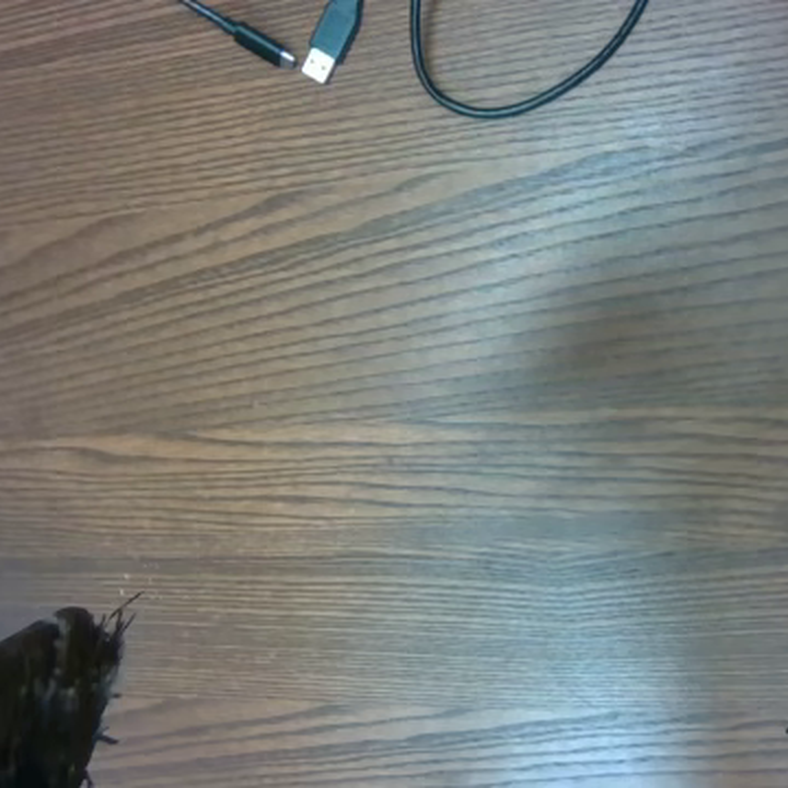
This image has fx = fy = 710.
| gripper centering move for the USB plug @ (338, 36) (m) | left by 0.065, up by 0.085 |
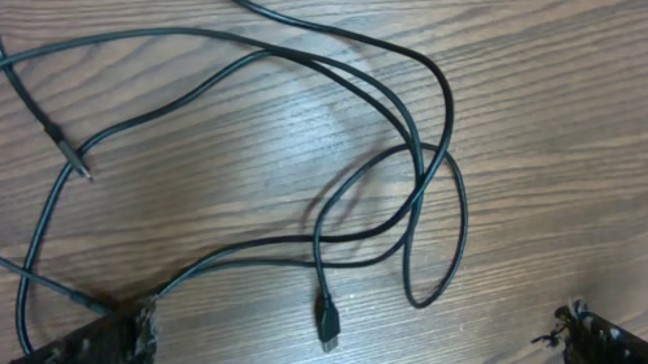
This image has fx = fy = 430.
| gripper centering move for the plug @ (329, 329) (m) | left by 0.027, down by 0.164 |
